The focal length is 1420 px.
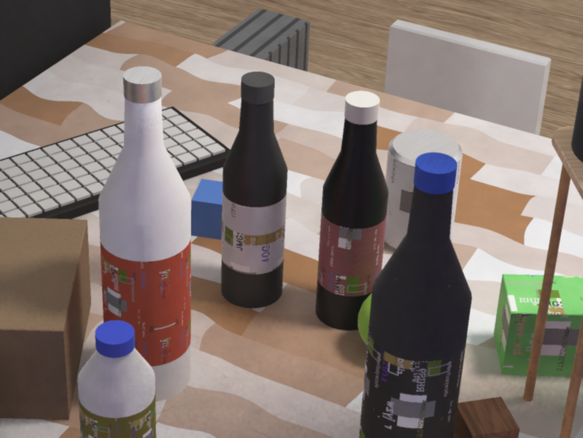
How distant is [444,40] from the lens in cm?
277.6

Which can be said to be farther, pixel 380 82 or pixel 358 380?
pixel 380 82

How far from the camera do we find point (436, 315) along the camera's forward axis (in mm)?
1047

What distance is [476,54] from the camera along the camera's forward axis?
275.7 centimetres

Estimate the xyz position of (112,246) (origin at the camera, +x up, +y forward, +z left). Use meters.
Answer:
(-0.022, 1.164, 0.147)

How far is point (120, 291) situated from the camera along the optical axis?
1.18 m

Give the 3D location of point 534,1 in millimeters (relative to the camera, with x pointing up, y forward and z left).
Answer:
(620, 4065, -695)

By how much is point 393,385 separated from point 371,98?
27.8cm

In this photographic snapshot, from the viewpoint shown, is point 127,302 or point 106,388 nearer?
point 106,388

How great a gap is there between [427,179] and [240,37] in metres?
2.11

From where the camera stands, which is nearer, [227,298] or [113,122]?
[227,298]

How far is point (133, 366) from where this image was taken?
1.09m

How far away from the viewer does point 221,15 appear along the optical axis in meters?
3.90

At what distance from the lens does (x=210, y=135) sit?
63.36 inches

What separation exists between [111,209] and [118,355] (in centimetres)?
13.2

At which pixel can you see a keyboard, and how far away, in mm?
(88, 165), 1539 mm

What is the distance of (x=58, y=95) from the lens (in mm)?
1702

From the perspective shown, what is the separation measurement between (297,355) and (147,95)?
32.2 cm
